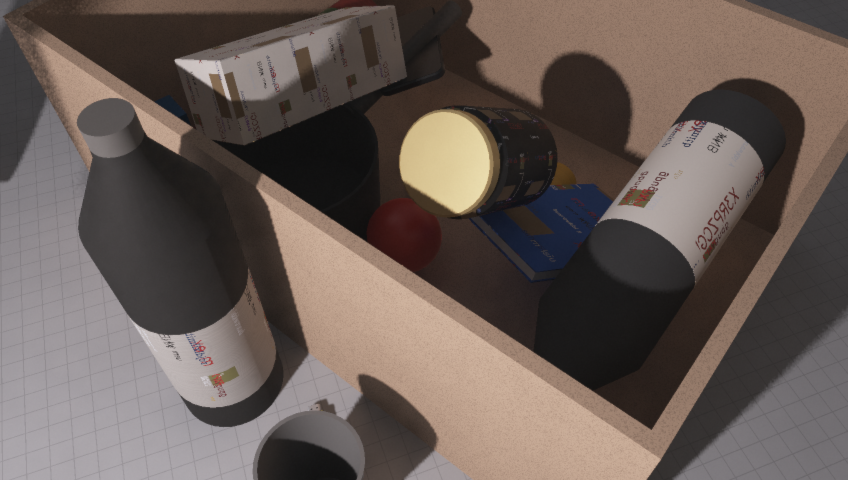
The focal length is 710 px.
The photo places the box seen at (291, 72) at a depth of 60.1 cm.
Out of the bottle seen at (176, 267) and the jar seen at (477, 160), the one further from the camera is the jar.
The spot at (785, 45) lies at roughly 58.4 cm from the camera.
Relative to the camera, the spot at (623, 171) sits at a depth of 77.0 cm.
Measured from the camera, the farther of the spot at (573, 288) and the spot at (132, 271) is the spot at (573, 288).
